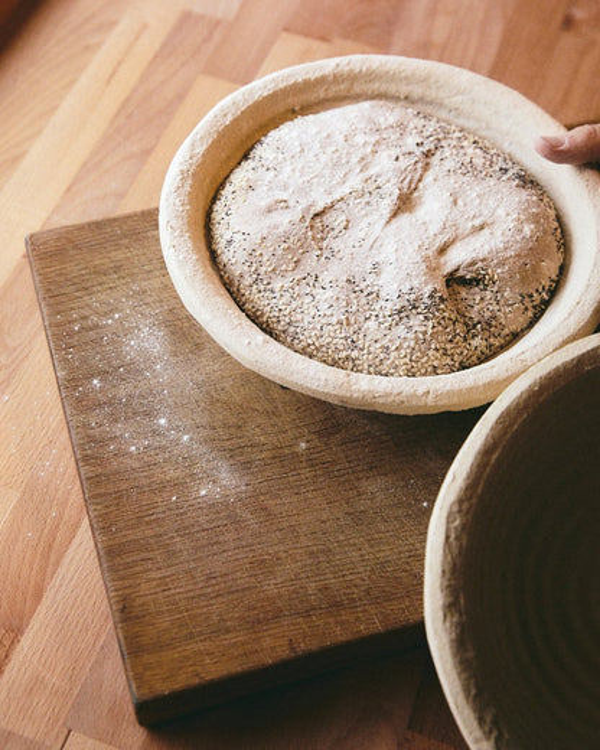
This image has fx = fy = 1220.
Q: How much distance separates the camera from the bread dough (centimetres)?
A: That's 63.5 centimetres.
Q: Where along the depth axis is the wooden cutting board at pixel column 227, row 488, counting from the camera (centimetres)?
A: About 64.5 centimetres.
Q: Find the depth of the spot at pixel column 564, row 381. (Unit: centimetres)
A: Around 52.8 centimetres.
